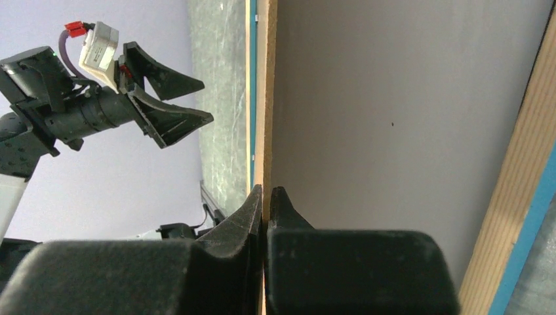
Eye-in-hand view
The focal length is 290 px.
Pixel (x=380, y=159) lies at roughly 0.219 m from the camera.
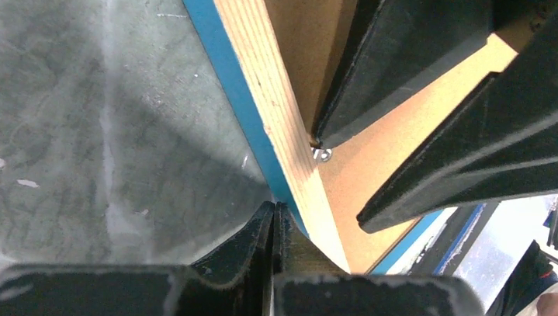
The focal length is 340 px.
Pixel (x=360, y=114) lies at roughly 0.132 m from the camera.
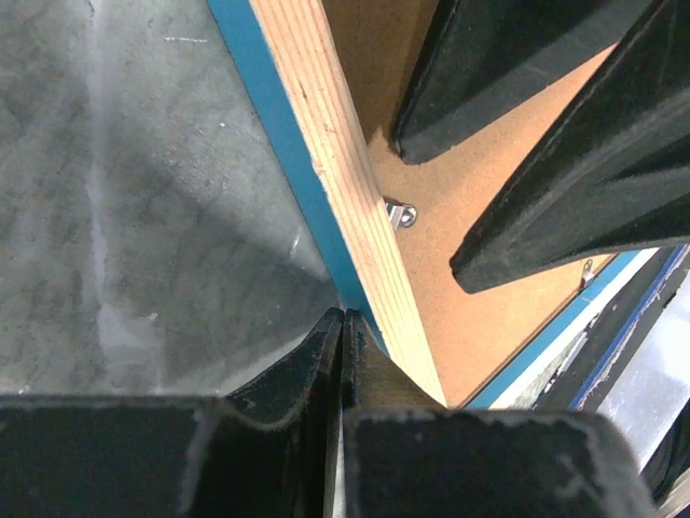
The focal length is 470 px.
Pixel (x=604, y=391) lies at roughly 0.368 m from the camera.
